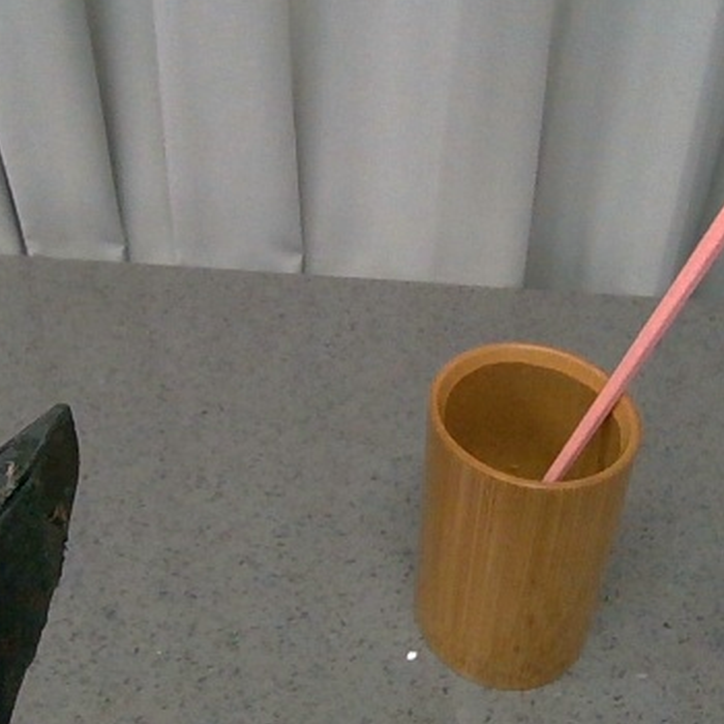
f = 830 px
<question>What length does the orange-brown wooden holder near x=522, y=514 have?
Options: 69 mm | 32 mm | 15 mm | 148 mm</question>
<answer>148 mm</answer>
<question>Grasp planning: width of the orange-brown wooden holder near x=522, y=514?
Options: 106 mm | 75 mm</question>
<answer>75 mm</answer>
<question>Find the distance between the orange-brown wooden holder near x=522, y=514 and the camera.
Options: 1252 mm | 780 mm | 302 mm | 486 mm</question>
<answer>302 mm</answer>
